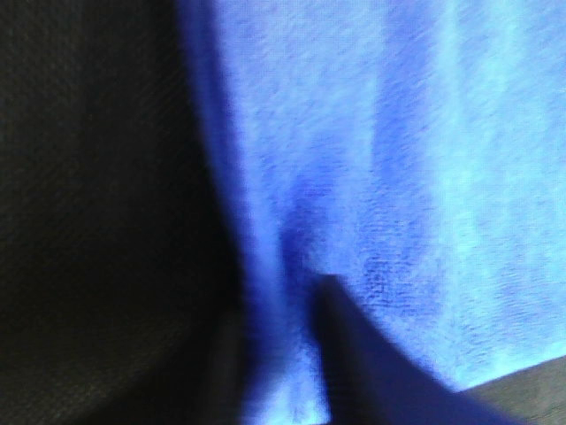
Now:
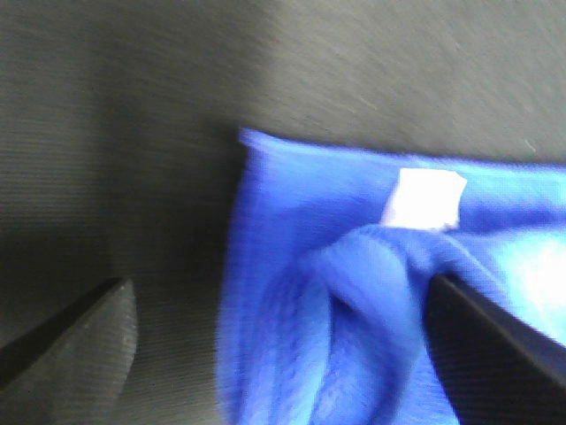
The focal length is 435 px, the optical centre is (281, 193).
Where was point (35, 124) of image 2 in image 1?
out of view
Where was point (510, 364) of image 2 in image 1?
on the gripper
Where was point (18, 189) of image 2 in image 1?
out of view
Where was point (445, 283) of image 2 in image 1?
on the gripper
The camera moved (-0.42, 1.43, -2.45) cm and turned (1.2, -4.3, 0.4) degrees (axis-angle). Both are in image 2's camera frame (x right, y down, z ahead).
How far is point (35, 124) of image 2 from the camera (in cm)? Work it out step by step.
In image 1: out of view, so can't triangulate
Depth by eye ~ 11.0 cm
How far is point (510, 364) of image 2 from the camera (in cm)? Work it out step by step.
In image 1: it moves with the camera, so can't triangulate
Depth by eye ~ 8.3 cm
